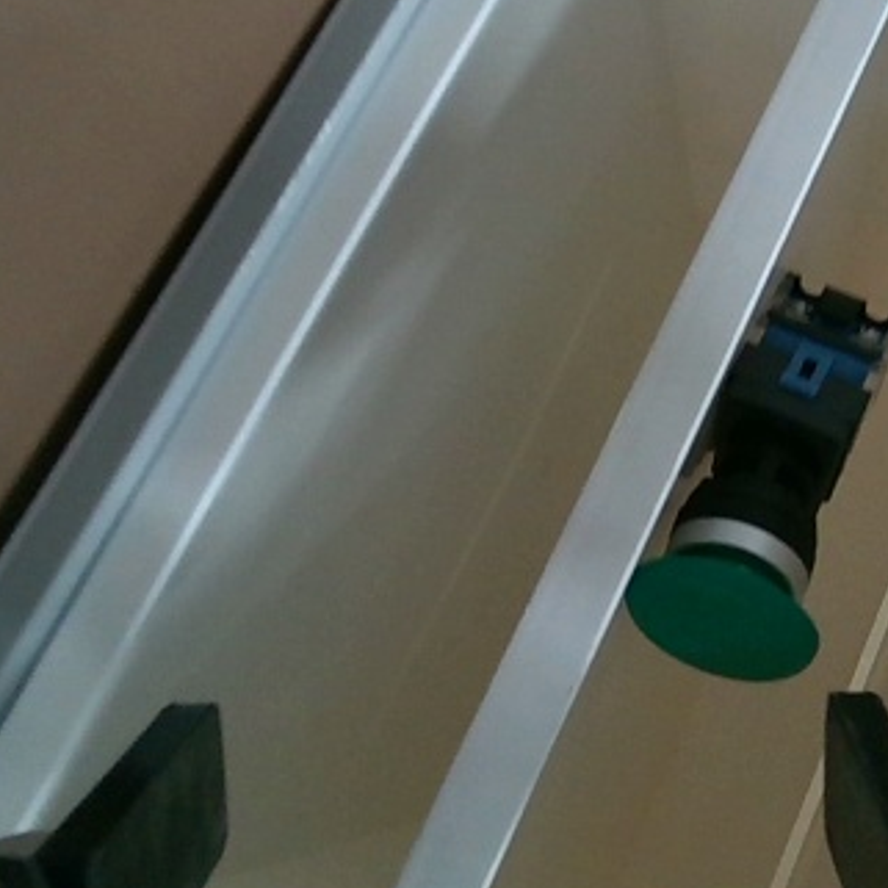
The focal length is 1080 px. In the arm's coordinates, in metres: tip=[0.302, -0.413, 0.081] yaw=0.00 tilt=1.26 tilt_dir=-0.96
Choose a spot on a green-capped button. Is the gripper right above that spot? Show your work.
Green-capped button: pixel (770, 491)
Going straight down, the gripper lands at: (227, 557)
Gap right in the picture ≈ 0.069 m
Gap up in the picture ≈ -0.030 m, ignoring height (the point only appears above the landing spot because of the viewpoint)
Picture right, in the arm's axes = (cos(yaw), sin(yaw)) = (cos(0.00), sin(0.00)) = (1.000, 0.000)
Picture up, in the arm's axes = (-sin(yaw), cos(yaw)) = (0.000, 1.000)
Move = gap right * picture right + gap up * picture up = 0.069 * (1.000, 0.000) + (-0.030) * (0.000, 1.000) = (0.069, -0.030) m
Target = tip + move = (0.302, -0.413) + (0.069, -0.030) = (0.371, -0.443) m
Length of the move = sqrt(0.069^2 + (-0.030)^2) = 0.075 m
Lined up (within 0.02 m)? 0.075 >= 0.02, so no
